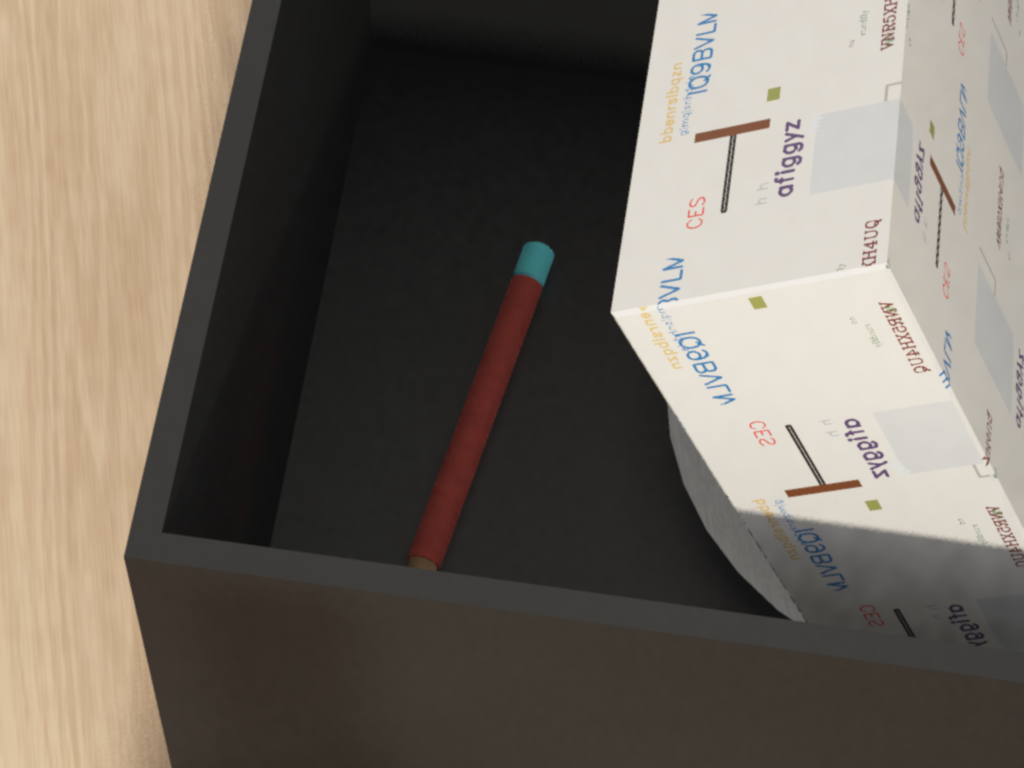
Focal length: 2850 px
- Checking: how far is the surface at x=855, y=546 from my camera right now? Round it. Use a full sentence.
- The camera sees the surface at x=855, y=546 at a depth of 63 cm.
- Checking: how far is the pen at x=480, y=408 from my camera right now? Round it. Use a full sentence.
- The camera sees the pen at x=480, y=408 at a depth of 79 cm.
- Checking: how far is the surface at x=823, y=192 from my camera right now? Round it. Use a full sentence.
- The camera sees the surface at x=823, y=192 at a depth of 58 cm.
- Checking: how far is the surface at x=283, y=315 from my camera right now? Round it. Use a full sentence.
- The camera sees the surface at x=283, y=315 at a depth of 75 cm.
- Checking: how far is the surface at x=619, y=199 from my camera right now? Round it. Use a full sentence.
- The camera sees the surface at x=619, y=199 at a depth of 84 cm.
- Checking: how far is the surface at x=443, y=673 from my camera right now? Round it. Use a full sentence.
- The camera sees the surface at x=443, y=673 at a depth of 63 cm.
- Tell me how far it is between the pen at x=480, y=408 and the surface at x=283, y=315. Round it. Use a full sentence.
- In the real scene, the pen at x=480, y=408 and the surface at x=283, y=315 are separated by 8 cm, point to point.
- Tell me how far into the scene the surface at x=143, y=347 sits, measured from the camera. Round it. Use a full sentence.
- The range from the camera to the surface at x=143, y=347 is 82 cm.
